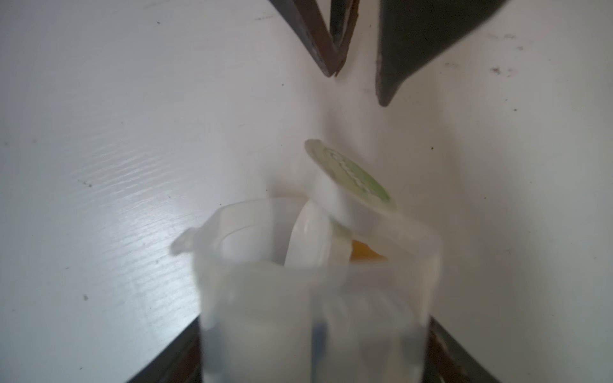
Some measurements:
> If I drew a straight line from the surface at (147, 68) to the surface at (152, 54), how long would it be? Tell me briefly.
0.8 centimetres
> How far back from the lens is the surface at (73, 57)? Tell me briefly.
Around 11.3 centimetres.
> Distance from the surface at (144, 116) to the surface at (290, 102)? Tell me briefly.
I'd say 8.2 centimetres.
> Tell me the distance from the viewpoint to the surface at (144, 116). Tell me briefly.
Looks like 11.8 centimetres.
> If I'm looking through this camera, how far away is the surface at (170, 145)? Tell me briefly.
Roughly 12.0 centimetres.
